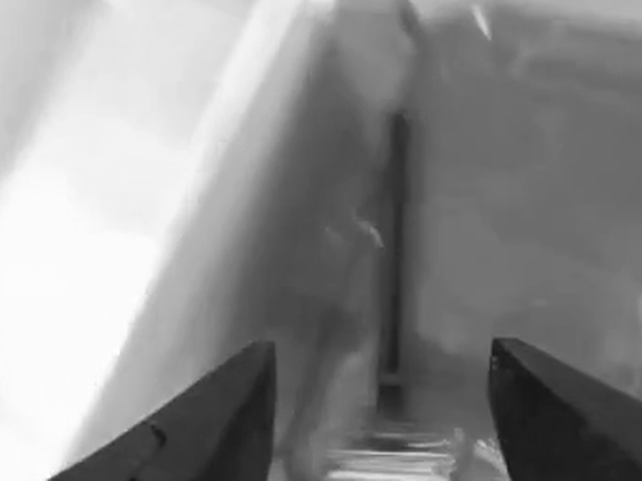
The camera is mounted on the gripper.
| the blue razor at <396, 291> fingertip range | 8.6 cm |
